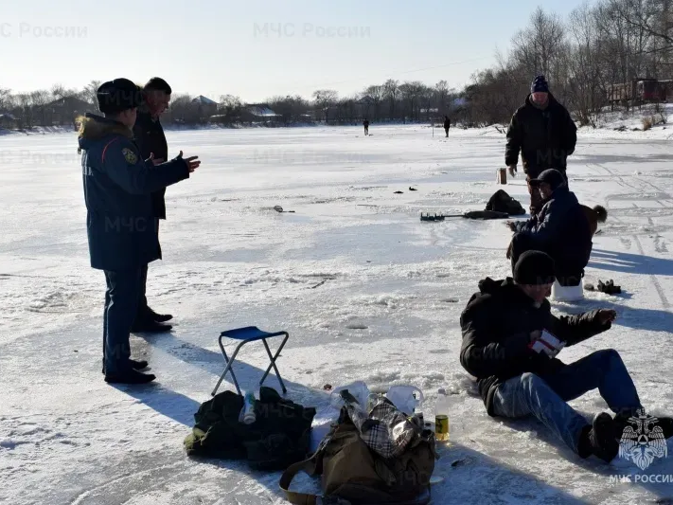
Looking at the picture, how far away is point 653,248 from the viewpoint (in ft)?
29.6

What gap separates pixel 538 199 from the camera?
8212 millimetres

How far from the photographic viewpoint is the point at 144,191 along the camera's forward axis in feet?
15.5

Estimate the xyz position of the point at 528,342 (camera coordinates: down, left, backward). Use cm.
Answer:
(46, -99, -404)

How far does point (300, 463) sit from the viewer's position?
3.64m

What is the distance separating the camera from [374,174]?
21.0 metres

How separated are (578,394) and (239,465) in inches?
71.0

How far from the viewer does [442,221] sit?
11.6m

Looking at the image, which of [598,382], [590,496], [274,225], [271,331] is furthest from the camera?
[274,225]

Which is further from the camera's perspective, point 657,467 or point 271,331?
point 271,331

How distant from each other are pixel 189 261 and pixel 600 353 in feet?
19.5

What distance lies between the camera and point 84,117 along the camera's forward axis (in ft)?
16.1

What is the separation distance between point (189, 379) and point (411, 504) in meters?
2.23

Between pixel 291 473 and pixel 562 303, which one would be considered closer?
pixel 291 473

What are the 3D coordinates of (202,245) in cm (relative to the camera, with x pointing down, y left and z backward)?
(-9, 174, -1019)

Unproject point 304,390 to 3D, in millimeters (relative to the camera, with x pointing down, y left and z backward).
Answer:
(842, 196, -4793)

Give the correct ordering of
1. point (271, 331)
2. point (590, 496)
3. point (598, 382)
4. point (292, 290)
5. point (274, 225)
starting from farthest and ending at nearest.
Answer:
point (274, 225) → point (292, 290) → point (271, 331) → point (598, 382) → point (590, 496)

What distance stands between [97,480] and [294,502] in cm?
98

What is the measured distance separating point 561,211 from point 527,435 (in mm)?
2783

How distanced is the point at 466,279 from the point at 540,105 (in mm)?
2201

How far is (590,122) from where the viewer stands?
5942cm

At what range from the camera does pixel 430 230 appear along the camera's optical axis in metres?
10.8

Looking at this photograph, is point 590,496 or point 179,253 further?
point 179,253
